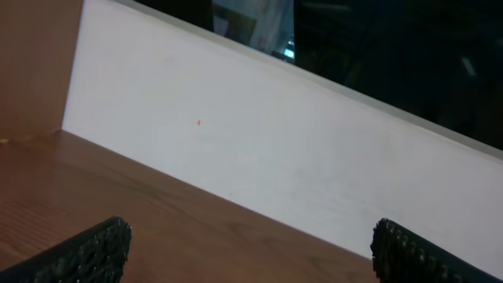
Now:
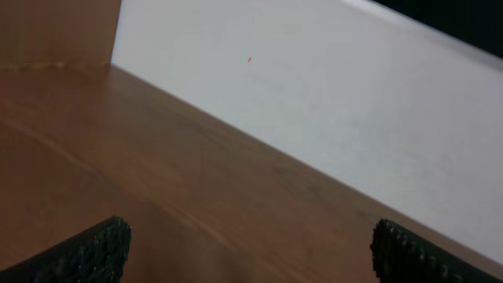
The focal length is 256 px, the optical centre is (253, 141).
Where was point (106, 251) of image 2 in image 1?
on the gripper
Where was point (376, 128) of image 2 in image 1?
[317, 177]
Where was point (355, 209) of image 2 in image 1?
[306, 255]
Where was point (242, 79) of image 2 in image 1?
[193, 140]
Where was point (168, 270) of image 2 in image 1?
out of view
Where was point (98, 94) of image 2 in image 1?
[46, 169]
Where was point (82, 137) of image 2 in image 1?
[26, 225]
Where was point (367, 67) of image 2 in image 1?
[303, 124]
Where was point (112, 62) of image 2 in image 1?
[63, 128]
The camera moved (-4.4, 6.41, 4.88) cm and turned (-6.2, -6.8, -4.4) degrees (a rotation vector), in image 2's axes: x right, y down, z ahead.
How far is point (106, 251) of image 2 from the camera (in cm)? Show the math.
In image 1: it moves with the camera, so can't triangulate
Depth by eye ~ 8.3 cm
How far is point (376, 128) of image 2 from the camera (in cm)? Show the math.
In image 1: (317, 177)
Lens distortion: small
Without the rotation = (317, 177) rotated by (6.2, 6.8, 4.4) degrees = (348, 156)
Parallax in x = 348 - 376 = -28 px
Pixels from centre = 348 - 253 = 95 px
Depth = (focal length * move right - pixels from centre * move ahead) / parallax = (256 * (-4.4) - 95 * 4.88) / (-28) = (-1126.4 - 463.6) / (-28) = -1590 / (-28) = 56.8 cm
